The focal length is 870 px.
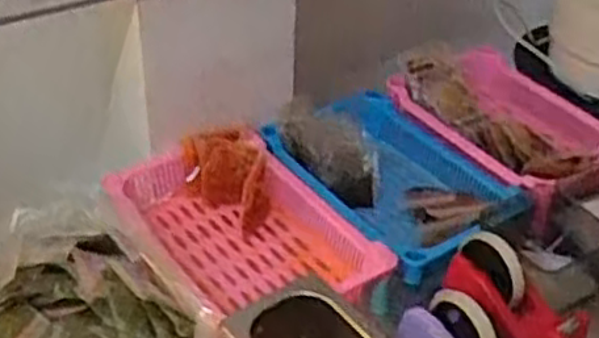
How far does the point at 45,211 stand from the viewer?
89.0 centimetres

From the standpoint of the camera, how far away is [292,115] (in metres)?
1.04

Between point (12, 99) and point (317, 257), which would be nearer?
point (12, 99)

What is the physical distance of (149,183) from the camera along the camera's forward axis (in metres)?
0.99

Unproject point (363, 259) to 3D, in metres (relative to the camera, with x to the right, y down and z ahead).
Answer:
(0.065, 0.093, 0.896)

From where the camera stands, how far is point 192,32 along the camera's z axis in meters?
0.95

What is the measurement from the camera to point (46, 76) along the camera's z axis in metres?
0.86

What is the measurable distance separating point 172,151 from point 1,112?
20.8 centimetres

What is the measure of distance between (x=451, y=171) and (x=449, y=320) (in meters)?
0.32

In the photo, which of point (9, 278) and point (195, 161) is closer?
point (9, 278)

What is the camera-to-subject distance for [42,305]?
2.662 ft

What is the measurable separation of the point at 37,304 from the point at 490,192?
0.53 metres

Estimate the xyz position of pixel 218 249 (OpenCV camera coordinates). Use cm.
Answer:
(-8.8, 8.8, 96.3)

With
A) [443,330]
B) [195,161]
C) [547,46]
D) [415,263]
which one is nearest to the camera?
[443,330]

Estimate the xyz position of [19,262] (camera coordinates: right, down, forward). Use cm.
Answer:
(-26.4, 8.8, 84.1)

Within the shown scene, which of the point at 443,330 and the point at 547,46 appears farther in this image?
the point at 547,46

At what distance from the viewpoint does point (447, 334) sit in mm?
795

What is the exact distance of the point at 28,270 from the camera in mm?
837

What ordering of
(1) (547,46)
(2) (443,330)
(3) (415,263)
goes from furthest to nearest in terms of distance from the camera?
(1) (547,46) → (3) (415,263) → (2) (443,330)

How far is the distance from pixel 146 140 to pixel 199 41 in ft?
0.41

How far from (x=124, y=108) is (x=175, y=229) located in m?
0.14

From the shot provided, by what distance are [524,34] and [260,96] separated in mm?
443

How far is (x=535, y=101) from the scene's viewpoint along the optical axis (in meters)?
1.15
